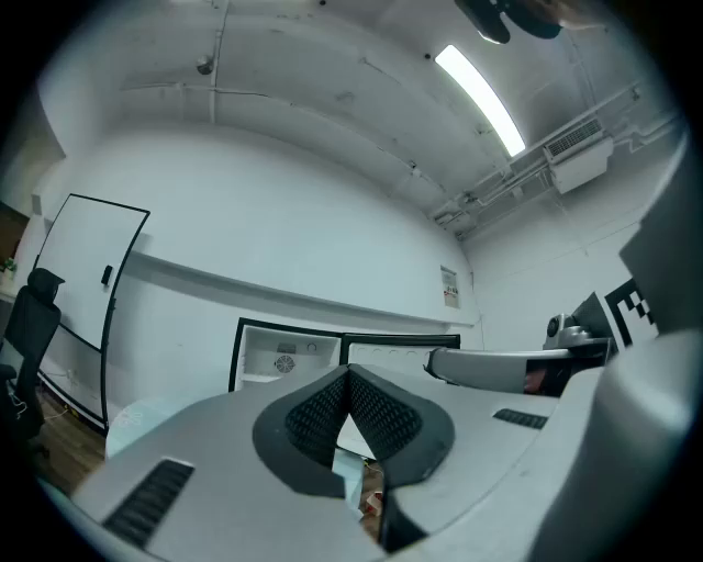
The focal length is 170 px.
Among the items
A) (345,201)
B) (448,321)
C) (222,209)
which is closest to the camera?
(222,209)

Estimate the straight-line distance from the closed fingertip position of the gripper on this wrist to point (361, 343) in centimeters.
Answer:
50.5

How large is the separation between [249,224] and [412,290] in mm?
1587

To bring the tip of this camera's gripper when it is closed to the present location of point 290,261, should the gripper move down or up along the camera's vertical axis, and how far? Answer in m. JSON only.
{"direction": "up", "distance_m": 0.190}

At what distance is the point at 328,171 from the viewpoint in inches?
64.59

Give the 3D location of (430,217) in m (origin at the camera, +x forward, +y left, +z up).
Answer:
(2.381, -1.201, 0.988)

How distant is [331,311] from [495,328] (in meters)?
2.529

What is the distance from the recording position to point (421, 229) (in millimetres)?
2127

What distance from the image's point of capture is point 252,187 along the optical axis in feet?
3.818

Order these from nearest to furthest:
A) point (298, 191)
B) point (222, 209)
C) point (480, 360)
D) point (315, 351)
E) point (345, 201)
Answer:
point (480, 360)
point (315, 351)
point (222, 209)
point (298, 191)
point (345, 201)

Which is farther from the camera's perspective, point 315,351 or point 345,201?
point 345,201

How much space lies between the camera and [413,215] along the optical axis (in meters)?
2.158

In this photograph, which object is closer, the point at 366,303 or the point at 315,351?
the point at 315,351

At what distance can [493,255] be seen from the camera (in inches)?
87.22

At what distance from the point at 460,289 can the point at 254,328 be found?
8.435 ft

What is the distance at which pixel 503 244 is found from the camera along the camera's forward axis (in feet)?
6.804

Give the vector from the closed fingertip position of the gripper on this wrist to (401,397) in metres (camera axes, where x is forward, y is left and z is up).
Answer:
(-0.051, -0.012, 0.004)

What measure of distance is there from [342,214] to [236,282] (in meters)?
1.084

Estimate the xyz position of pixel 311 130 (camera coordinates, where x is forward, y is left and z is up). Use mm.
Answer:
(1385, 451, 1617)

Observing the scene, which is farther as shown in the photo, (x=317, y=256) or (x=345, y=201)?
(x=345, y=201)

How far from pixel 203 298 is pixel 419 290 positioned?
6.273 ft

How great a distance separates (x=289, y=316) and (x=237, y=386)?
72.1 cm

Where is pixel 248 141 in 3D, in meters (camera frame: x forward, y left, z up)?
(1.270, 1.109, 1.484)

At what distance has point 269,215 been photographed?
3.852 ft

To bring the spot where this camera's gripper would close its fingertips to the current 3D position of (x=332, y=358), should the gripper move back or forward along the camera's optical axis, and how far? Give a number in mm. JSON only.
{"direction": "forward", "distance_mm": 546}

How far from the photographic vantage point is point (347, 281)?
1329 millimetres

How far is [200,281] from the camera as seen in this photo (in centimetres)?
91.9
